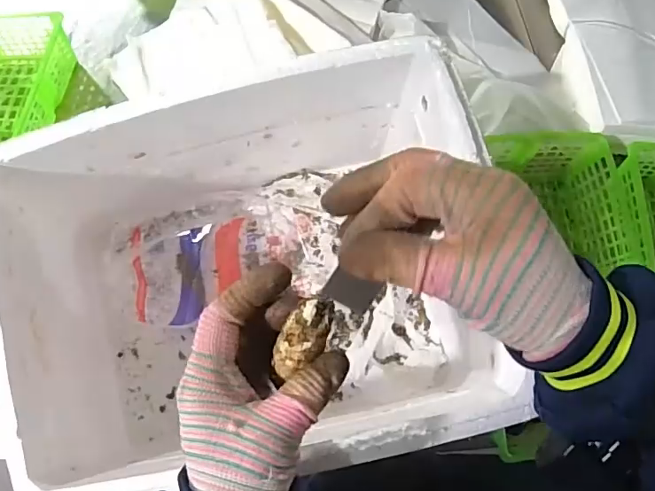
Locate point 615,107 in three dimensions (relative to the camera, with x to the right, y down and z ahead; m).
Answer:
(0.387, -0.195, 0.639)

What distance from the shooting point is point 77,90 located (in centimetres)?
68.7

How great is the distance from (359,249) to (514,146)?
16.33 inches

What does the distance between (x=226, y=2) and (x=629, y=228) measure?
0.585m

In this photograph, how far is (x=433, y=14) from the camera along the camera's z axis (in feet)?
2.405

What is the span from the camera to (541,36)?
0.735 m

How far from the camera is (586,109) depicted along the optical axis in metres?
0.677

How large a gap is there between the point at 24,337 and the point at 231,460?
25.4cm

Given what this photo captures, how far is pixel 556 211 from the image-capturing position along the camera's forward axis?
0.672 meters

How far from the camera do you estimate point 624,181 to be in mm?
602

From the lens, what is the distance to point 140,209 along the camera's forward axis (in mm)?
602

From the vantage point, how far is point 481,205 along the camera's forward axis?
23.5cm

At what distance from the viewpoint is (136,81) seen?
0.677 metres

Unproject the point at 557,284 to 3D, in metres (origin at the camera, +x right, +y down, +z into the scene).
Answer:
(0.104, 0.014, 0.231)

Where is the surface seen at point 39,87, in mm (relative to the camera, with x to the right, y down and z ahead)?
(-339, -210, 587)
